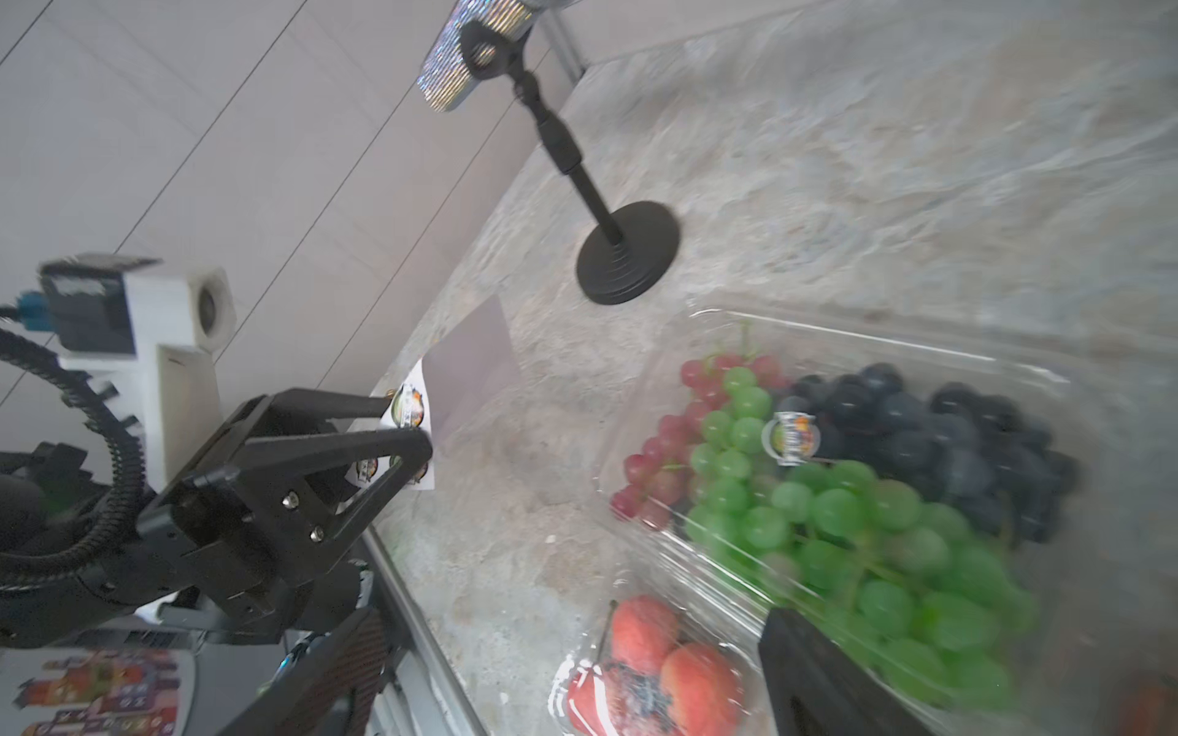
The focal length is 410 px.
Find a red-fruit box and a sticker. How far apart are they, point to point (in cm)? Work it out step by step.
Red-fruit box: at (660, 673), depth ≈ 23.0 cm
Sticker: at (791, 438), depth ≈ 19.0 cm
Gap across the image ≈ 13.6 cm
Depth gap = 23.0 − 19.0 = 4.0 cm
Distance = √(gap across the image² + depth gap²) = √(13.6² + 4.0²) = 14.2 cm
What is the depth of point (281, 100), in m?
0.510
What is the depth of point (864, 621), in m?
0.164
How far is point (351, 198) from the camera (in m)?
0.591
